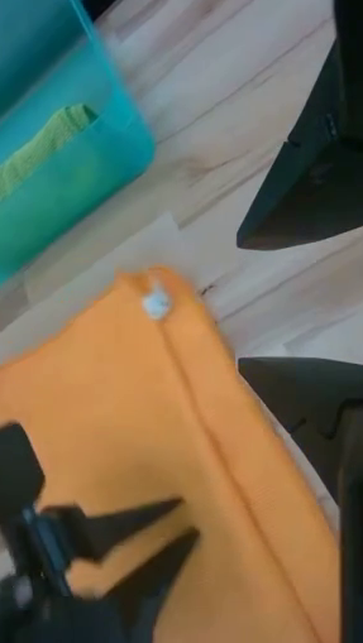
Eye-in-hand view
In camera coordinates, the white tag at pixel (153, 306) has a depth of 29.3 centimeters.
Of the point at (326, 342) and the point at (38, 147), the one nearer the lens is the point at (326, 342).
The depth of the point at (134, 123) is 30.2 centimeters.
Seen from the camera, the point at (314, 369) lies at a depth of 7.8 centimeters.
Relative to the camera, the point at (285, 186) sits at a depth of 7.7 centimeters.
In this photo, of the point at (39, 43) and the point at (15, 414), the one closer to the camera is the point at (15, 414).
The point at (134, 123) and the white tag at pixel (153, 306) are 13.3 centimeters apart.
